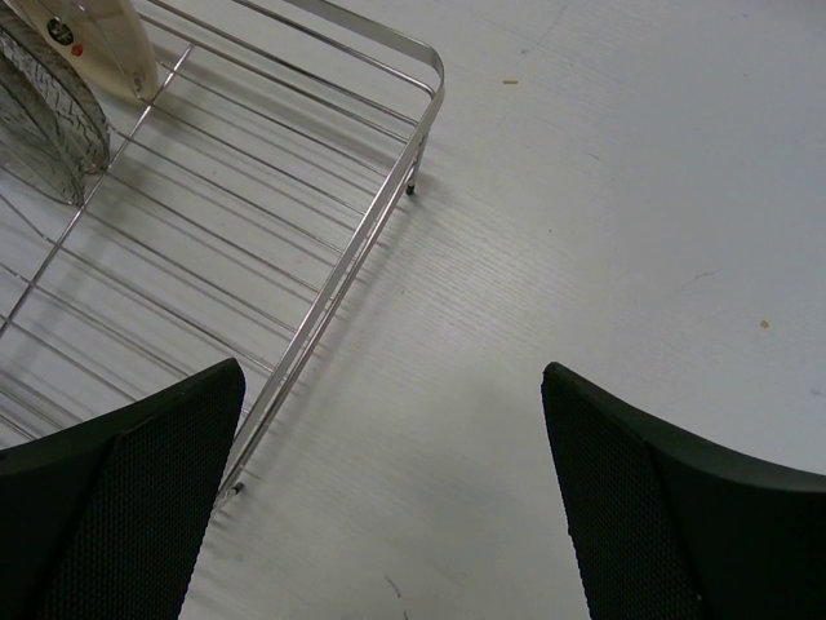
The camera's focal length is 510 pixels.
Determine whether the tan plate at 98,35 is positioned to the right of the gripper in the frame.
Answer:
No
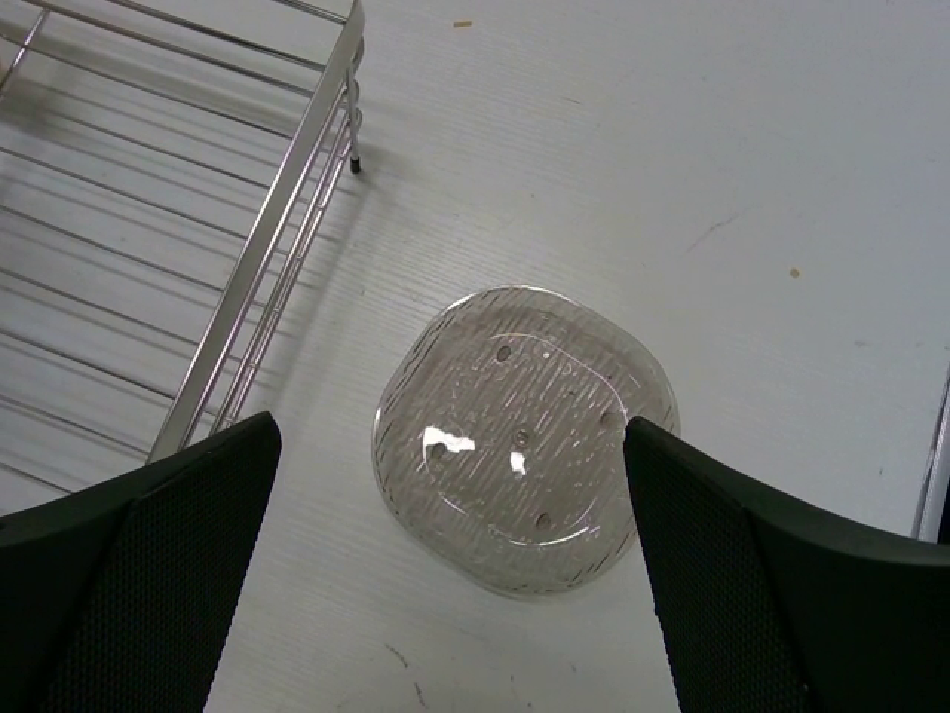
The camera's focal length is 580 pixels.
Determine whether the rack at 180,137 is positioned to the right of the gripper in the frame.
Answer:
No
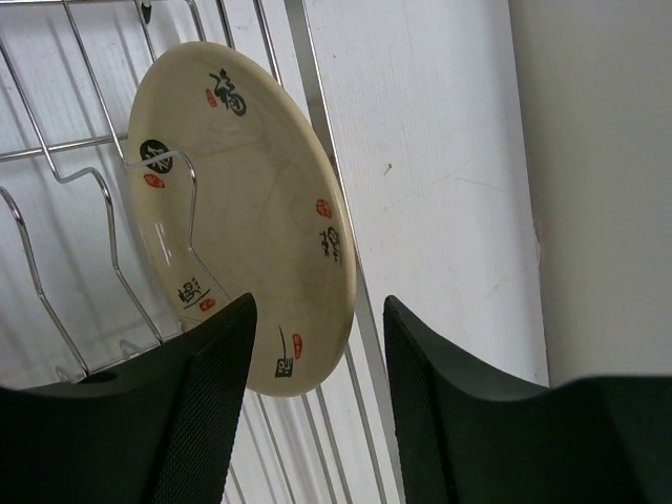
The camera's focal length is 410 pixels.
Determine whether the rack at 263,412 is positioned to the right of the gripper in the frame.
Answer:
No
